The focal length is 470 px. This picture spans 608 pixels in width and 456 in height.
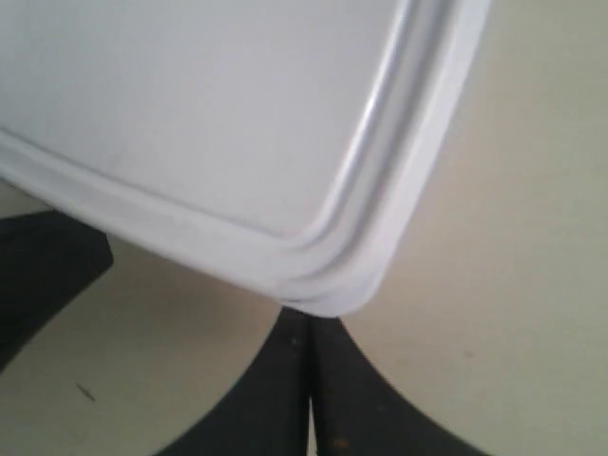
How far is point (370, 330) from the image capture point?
6.54 inches

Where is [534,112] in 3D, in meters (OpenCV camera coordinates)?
(0.074, -0.031, 0.152)

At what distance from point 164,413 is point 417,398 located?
114mm

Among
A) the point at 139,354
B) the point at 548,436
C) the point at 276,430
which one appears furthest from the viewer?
the point at 139,354

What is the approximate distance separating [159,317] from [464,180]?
14.4cm

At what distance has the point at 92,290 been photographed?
0.232 meters

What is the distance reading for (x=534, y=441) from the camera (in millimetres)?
141

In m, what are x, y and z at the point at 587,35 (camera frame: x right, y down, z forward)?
(0.088, -0.054, 0.146)

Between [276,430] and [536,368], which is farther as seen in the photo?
[536,368]

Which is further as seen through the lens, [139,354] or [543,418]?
[139,354]

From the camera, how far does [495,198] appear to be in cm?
15.5

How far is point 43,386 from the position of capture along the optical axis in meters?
0.241

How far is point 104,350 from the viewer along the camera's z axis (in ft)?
0.745

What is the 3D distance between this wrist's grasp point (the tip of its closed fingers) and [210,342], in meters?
0.093

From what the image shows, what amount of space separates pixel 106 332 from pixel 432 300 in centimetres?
15.7

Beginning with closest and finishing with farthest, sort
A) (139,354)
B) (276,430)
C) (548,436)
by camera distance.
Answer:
1. (276,430)
2. (548,436)
3. (139,354)

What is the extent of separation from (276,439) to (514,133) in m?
0.129

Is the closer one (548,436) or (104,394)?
(548,436)

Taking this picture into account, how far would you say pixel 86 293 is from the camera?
0.234 meters

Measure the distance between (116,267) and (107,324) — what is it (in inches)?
1.14

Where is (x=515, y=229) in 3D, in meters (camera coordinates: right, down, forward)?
(0.068, 0.007, 0.152)

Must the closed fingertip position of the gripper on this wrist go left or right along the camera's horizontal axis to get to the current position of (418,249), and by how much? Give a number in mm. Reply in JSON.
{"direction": "right", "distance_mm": 39}

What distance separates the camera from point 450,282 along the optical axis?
158 millimetres

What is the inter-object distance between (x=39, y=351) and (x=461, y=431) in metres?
0.209

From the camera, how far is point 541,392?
142 mm

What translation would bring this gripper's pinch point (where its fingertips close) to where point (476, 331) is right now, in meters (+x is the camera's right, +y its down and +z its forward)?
(0.054, 0.006, 0.032)

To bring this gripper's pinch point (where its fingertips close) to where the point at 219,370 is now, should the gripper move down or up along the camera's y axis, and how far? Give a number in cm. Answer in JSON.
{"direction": "down", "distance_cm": 3.5}
